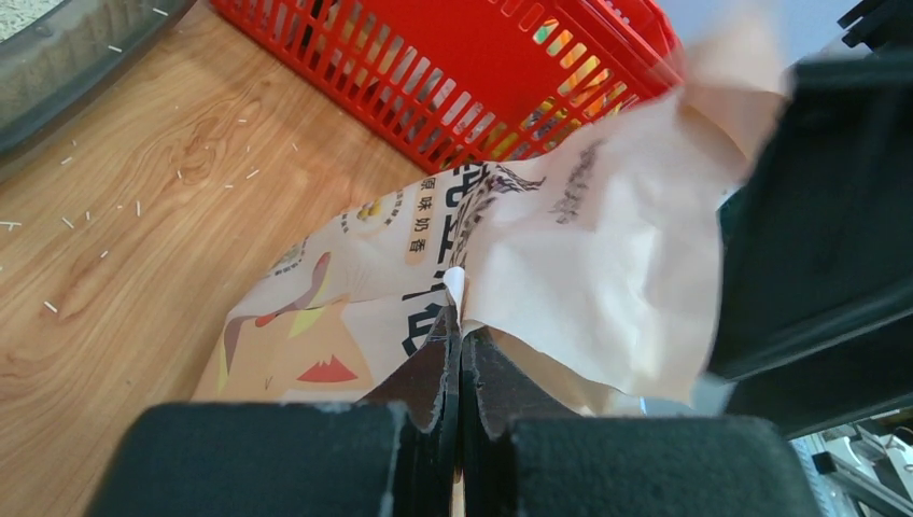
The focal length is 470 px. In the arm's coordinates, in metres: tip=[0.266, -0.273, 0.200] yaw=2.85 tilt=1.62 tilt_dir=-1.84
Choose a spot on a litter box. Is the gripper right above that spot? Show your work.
Litter box: at (68, 53)
Where the gripper would land: (460, 317)
Offset right in the picture ≈ -0.190 m
Offset up in the picture ≈ 0.167 m
Picture right, in the arm's axes = (cos(yaw), sin(yaw)) = (cos(2.85), sin(2.85)) = (-0.958, 0.287)
Picture up, in the arm's axes = (-sin(yaw), cos(yaw)) = (-0.287, -0.958)
Move = offset right * picture right + offset up * picture up = -0.190 * (-0.958, 0.287) + 0.167 * (-0.287, -0.958) = (0.134, -0.215) m
Goal = tip + move = (0.266, -0.273) + (0.134, -0.215) = (0.400, -0.488) m
Length of the move = sqrt(0.134^2 + (-0.215)^2) = 0.253 m
Lined up (within 0.02 m)? 0.253 >= 0.02, so no
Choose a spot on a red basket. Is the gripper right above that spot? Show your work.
Red basket: at (474, 78)
Where the gripper would land: (460, 317)
Offset right in the picture ≈ 0.049 m
Offset up in the picture ≈ 0.320 m
Picture right, in the arm's axes = (cos(yaw), sin(yaw)) = (cos(2.85), sin(2.85)) = (-0.958, 0.287)
Picture up, in the arm's axes = (-sin(yaw), cos(yaw)) = (-0.287, -0.958)
Move = offset right * picture right + offset up * picture up = 0.049 * (-0.958, 0.287) + 0.320 * (-0.287, -0.958) = (-0.139, -0.292) m
Goal = tip + move = (0.266, -0.273) + (-0.139, -0.292) = (0.127, -0.565) m
Length of the move = sqrt((-0.139)^2 + (-0.292)^2) = 0.323 m
Lined up (within 0.02 m)? 0.323 >= 0.02, so no
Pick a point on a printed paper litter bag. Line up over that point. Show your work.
Printed paper litter bag: at (569, 237)
Where the gripper would land: (460, 317)
Offset right in the picture ≈ 0.011 m
Offset up in the picture ≈ 0.009 m
Picture right, in the arm's axes = (cos(yaw), sin(yaw)) = (cos(2.85), sin(2.85)) = (-0.958, 0.287)
Picture up, in the arm's axes = (-sin(yaw), cos(yaw)) = (-0.287, -0.958)
Move = offset right * picture right + offset up * picture up = 0.011 * (-0.958, 0.287) + 0.009 * (-0.287, -0.958) = (-0.013, -0.005) m
Goal = tip + move = (0.266, -0.273) + (-0.013, -0.005) = (0.253, -0.278) m
Length of the move = sqrt((-0.013)^2 + (-0.005)^2) = 0.014 m
Lined up to begin with (within 0.02 m)? 0.014 < 0.02, so yes
